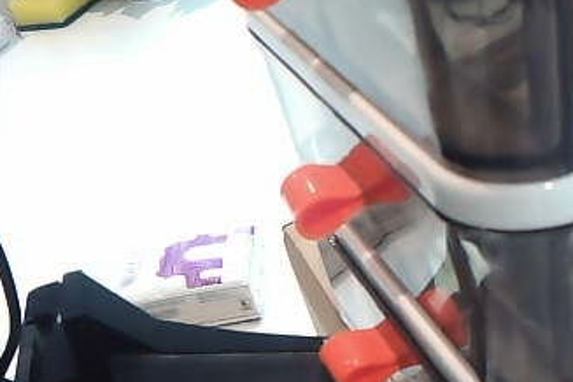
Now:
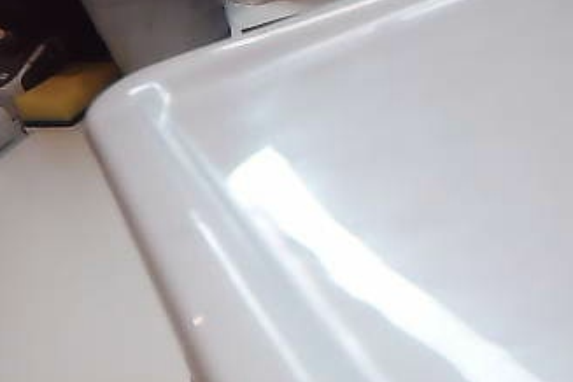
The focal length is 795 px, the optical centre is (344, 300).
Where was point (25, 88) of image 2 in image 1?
out of view
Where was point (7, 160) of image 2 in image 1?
[5, 60]
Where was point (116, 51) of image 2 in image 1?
out of view
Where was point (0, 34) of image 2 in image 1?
out of view
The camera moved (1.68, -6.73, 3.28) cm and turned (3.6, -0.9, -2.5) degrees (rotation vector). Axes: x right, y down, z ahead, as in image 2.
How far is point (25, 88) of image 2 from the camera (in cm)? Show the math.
In image 1: out of view, so can't triangulate
Depth by eye ≈ 90.0 cm
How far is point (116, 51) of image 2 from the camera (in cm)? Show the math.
In image 1: out of view, so can't triangulate
Depth by eye ≈ 85.2 cm
